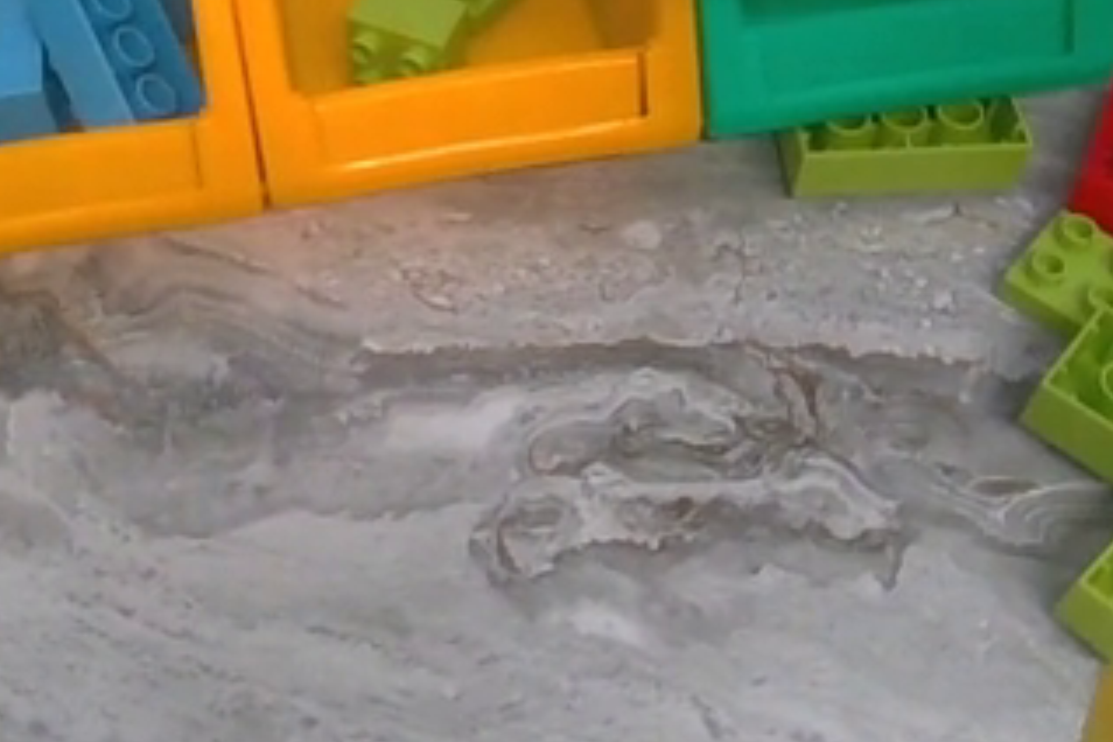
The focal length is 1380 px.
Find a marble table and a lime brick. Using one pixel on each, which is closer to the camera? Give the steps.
Marble table: pixel (327, 533), depth ~ 34.1 cm
Lime brick: pixel (908, 145), depth ~ 38.4 cm
Compare the depths: 34.1 < 38.4
Closer: marble table
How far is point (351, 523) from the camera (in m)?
0.343
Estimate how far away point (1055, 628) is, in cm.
31.7
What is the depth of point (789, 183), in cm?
39.6
